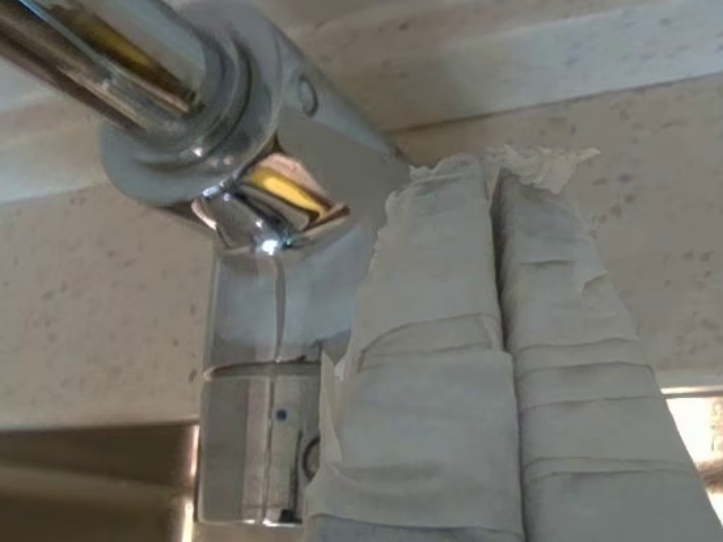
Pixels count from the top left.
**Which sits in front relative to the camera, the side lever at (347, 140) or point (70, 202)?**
The side lever at (347, 140) is closer.

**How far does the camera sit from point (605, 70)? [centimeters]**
Close to 24.1 cm.

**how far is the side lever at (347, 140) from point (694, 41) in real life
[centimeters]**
Looks like 11.0 cm.

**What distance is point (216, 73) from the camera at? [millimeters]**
165 mm or so.

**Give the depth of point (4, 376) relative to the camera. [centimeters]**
Point (4, 376) sits about 32.4 cm away.

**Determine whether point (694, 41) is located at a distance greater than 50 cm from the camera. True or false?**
false

